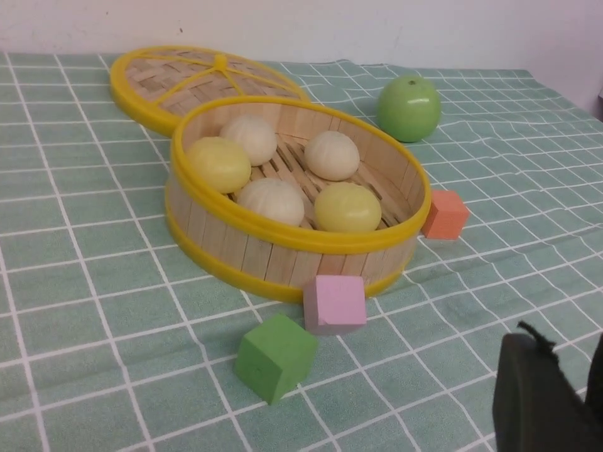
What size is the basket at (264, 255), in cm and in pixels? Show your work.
True size ≈ 18.8 cm
Edge pixels: (171, 172), (418, 231)
Size in pixels = √((418 − 171)² + (231 − 172)²) = 254 px
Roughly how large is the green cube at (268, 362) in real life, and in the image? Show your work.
True size ≈ 4.6 cm
Edge pixels: (248, 386), (300, 327)
Size in pixels = √((300 − 248)² + (386 − 327)²) = 79 px
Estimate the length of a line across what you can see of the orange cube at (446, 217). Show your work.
True size ≈ 4.9 cm
Edge pixels: (440, 239), (454, 192)
Size in pixels = √((454 − 440)² + (239 − 192)²) = 49 px
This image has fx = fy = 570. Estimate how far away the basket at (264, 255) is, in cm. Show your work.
Depth = focal length × true size / size in pixels = 570 × 18.8 / 254 = 42.2 cm
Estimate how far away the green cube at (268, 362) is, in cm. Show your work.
Depth = focal length × true size / size in pixels = 570 × 4.6 / 79 = 33.2 cm
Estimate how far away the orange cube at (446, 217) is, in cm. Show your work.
Depth = focal length × true size / size in pixels = 570 × 4.9 / 49 = 57.0 cm
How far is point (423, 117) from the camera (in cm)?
67.8
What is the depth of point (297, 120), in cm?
55.0
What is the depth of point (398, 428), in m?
0.346
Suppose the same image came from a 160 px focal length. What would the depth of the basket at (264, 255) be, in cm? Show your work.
Depth = focal length × true size / size in pixels = 160 × 18.8 / 254 = 11.8 cm
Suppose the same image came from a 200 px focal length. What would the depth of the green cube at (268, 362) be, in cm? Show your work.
Depth = focal length × true size / size in pixels = 200 × 4.6 / 79 = 11.6 cm
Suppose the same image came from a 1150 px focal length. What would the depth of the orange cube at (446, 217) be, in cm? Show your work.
Depth = focal length × true size / size in pixels = 1150 × 4.9 / 49 = 115.0 cm
